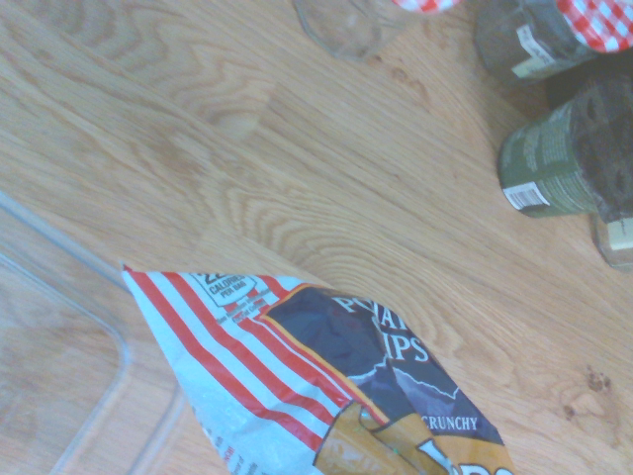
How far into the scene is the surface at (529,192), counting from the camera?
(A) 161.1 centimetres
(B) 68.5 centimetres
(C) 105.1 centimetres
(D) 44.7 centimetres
D
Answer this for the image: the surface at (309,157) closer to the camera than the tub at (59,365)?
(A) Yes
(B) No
B
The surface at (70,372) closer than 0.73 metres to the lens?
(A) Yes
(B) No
A
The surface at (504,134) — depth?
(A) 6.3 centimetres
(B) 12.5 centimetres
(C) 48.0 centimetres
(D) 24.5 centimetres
C
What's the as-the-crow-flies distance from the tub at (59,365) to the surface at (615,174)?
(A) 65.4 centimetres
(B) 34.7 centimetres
B
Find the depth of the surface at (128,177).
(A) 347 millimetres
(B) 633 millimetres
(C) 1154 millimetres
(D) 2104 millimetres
A
